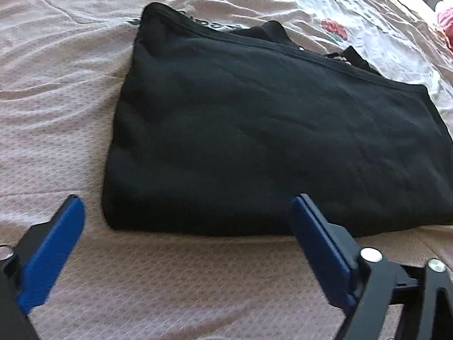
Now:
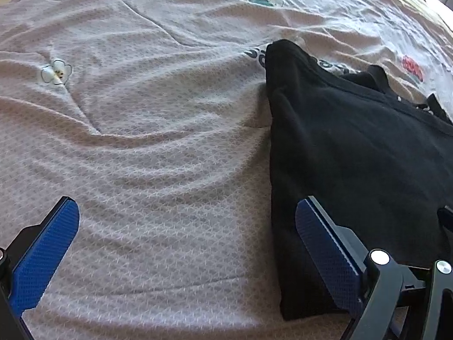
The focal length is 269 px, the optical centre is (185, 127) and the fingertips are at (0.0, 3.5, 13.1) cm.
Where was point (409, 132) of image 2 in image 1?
[302, 74]
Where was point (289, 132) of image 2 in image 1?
[141, 72]
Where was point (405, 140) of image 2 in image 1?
[292, 80]
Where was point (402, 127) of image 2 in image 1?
[292, 69]
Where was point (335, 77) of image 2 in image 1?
[215, 31]
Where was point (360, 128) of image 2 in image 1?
[227, 68]
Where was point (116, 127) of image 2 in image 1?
[11, 86]
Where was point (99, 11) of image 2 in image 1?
[19, 7]
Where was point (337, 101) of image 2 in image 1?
[204, 48]
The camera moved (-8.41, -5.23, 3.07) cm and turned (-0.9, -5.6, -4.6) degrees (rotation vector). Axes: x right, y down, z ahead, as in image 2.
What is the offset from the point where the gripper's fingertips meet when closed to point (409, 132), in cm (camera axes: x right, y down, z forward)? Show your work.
Match in image 1: (302, 74)
Lens distortion: too large to triangulate
Depth ≈ 21.3 cm
Right of the camera ≈ 23.9 cm
Down from the camera ≈ 0.6 cm
From the fingertips = (right, down, depth) − fingertips = (23.9, 0.6, 21.3) − (0.0, 3.5, 13.1) = (23.9, -2.9, 8.2) cm
Would closing now pinch that exact spot? no
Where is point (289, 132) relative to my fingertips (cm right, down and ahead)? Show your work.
Match in image 1: (141, 72)
Lens distortion: small
With the camera's turn undone = (141, 72) rotated by (0.9, 5.6, 4.6) degrees = (172, 66)
Shift in x = 172 − 289 = -117 px
Pixels from centre = 172 − 185 = -13 px
Depth = (focal length × move right − pixels from centre × move ahead) / shift = (269 × (-8.41) − (-13) × 3.07) / (-117) = (-2262.29 − (-39.91)) / (-117) = -2222.38 / (-117) = 19.0 cm
Right of the camera ≈ 7.8 cm
Down from the camera ≈ 0.4 cm
From the fingertips = (right, down, depth) − fingertips = (7.8, 0.4, 19.0) − (0.0, 3.5, 13.1) = (7.8, -3.1, 5.9) cm
Would closing now pinch that exact spot? no
